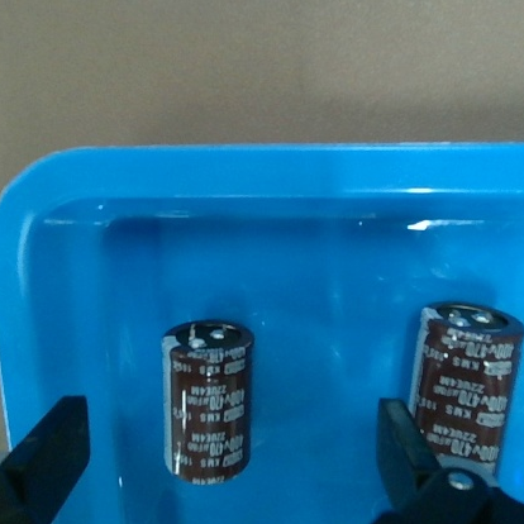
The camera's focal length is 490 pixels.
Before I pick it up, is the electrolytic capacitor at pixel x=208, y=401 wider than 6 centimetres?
no
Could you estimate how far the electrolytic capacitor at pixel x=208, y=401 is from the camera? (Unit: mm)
150
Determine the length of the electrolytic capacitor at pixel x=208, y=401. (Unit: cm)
5.3
